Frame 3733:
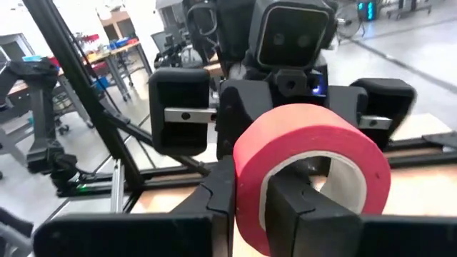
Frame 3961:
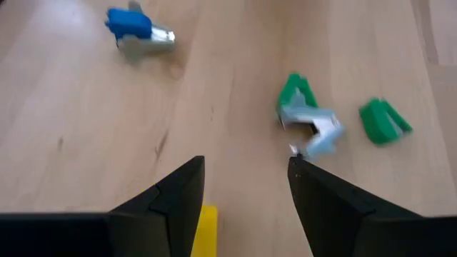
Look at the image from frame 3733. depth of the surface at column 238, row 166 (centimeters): 9.0
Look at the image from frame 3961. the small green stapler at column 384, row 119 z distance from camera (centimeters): 18.7
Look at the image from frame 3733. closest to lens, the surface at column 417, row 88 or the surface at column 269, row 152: surface at column 269, row 152
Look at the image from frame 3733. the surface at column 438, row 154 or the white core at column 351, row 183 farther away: surface at column 438, row 154
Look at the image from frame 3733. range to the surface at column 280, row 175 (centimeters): 8.3
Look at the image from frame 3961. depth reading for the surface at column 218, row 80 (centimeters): 22.1
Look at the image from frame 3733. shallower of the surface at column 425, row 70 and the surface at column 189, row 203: surface at column 189, row 203
